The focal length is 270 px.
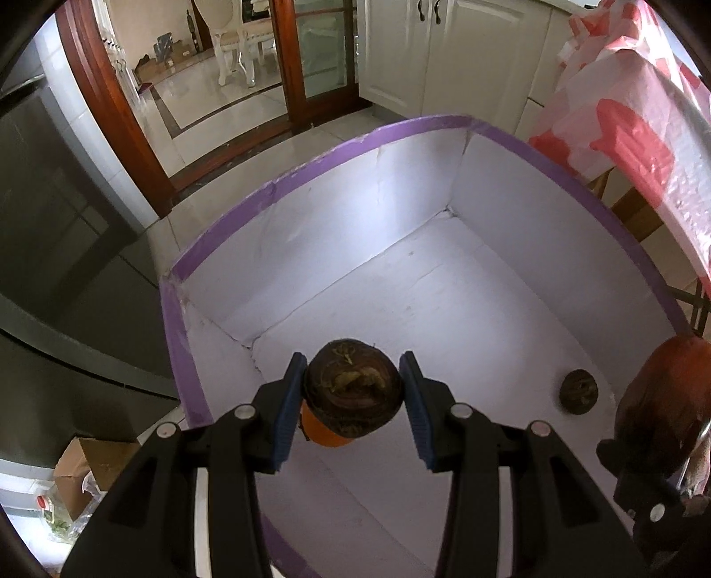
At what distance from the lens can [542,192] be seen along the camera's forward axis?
16.2cm

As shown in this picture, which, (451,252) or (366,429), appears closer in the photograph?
(366,429)

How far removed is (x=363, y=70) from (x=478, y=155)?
1.159 meters

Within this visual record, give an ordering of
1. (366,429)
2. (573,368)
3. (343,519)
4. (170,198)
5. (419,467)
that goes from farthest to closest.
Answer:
(170,198) > (573,368) > (419,467) > (343,519) > (366,429)

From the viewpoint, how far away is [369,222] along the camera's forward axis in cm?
20.5

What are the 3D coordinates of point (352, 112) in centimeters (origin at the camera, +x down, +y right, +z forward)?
(-91.7, -1.1, 118.4)

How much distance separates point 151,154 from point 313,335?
1124 millimetres

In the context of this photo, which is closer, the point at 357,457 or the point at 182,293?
the point at 182,293

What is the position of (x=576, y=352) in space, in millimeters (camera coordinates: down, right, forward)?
(57, 209, 190)

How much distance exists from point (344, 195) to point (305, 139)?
1.122 meters

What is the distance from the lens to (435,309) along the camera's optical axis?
21.6cm

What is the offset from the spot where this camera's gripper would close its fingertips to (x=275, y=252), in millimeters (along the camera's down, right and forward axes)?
(-59, -48, 31)

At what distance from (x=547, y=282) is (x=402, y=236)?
14.3cm

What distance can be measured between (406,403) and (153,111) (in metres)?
2.971

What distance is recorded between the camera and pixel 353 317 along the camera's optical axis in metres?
0.214

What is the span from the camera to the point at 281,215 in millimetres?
146

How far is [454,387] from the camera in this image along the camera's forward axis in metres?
0.187

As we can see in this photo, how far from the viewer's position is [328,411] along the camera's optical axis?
95 millimetres

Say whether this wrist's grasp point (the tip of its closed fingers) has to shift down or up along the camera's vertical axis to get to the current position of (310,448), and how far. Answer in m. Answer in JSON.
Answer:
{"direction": "down", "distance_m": 0.075}

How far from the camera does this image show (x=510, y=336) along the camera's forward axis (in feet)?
0.665

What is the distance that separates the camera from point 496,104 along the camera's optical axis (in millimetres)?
613

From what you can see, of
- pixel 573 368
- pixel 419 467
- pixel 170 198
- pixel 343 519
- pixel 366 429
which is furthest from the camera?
pixel 170 198

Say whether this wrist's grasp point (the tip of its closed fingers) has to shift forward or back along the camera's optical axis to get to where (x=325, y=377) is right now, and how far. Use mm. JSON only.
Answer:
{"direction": "back", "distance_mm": 32}

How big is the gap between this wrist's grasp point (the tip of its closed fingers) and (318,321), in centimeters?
8.8

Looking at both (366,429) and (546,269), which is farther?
(546,269)

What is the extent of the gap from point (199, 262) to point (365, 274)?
0.140 metres

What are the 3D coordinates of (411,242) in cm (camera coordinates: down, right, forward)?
(-4.6, 5.2, 24.5)
